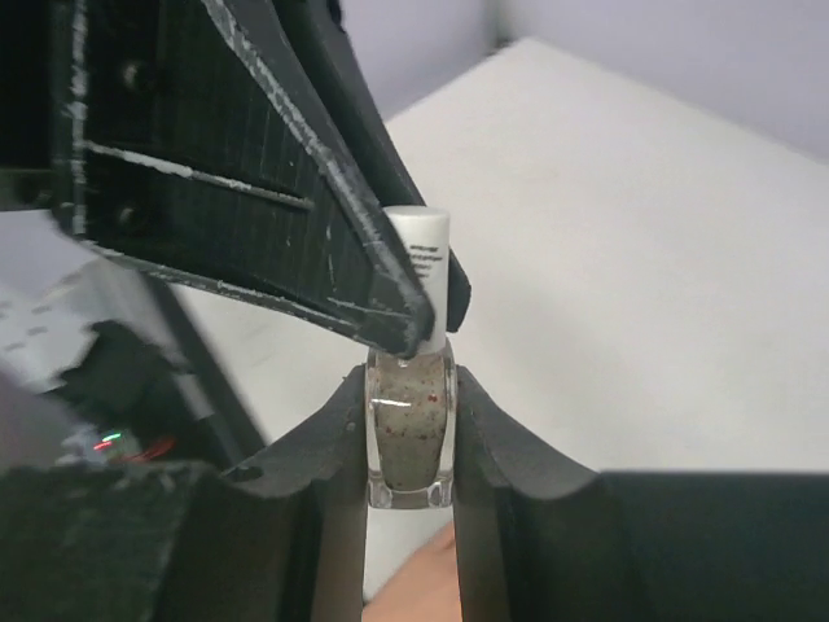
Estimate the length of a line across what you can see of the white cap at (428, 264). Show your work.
Physical size ~ 2.8 cm
Edges: (415, 206), (445, 332)
Size in pixels = sqrt((445 - 415)**2 + (332 - 206)**2) = 130 px
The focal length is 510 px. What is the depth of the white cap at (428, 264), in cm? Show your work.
Depth = focal length * physical size / size in pixels = 510 * 2.8 / 130 = 11.0 cm
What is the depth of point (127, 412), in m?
0.471
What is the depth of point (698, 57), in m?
0.629
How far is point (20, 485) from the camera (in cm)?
3.4
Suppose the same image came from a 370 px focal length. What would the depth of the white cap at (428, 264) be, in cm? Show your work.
Depth = focal length * physical size / size in pixels = 370 * 2.8 / 130 = 8.0 cm
